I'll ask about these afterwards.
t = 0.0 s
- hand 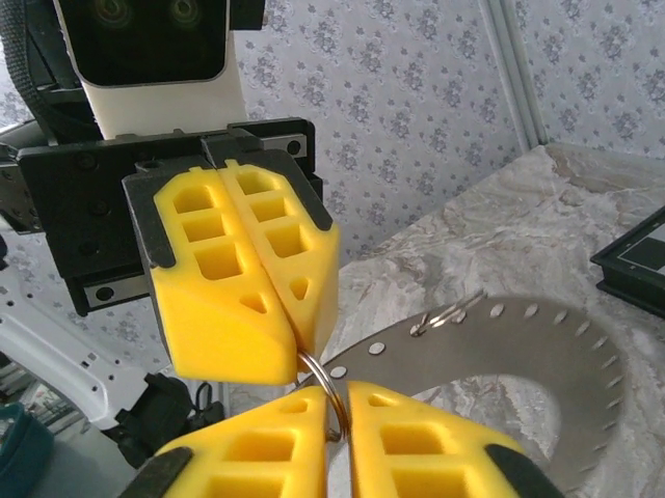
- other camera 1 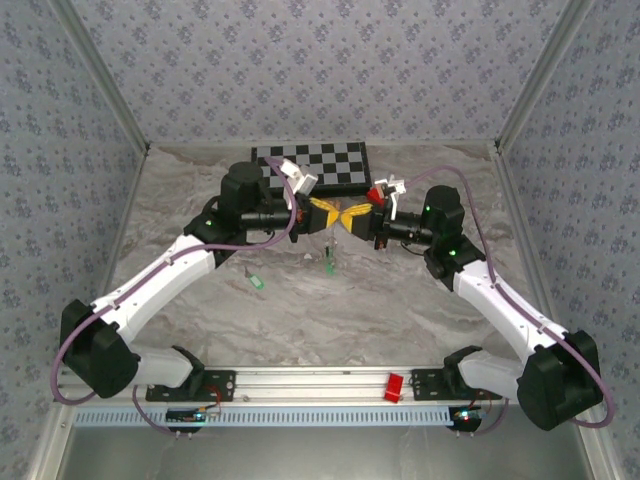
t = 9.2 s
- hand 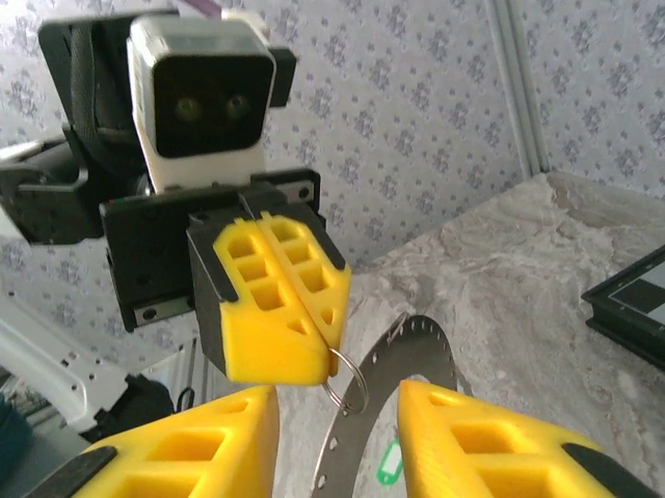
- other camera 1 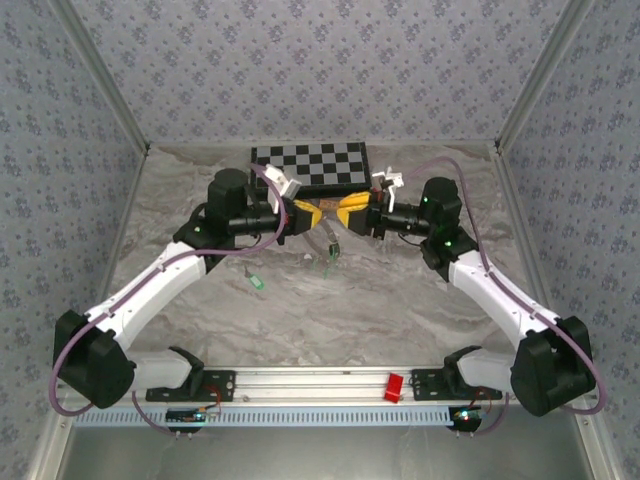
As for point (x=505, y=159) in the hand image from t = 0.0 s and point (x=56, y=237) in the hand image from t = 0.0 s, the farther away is point (x=505, y=159) in the hand image from t = 0.0 s.
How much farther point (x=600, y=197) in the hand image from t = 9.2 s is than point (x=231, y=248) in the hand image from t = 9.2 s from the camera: 49 cm.
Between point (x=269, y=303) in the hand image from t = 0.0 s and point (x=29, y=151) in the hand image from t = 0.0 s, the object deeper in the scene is point (x=29, y=151) in the hand image from t = 0.0 s.
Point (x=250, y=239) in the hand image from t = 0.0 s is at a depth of 11 cm.
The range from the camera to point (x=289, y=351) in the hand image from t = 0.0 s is 9 cm.
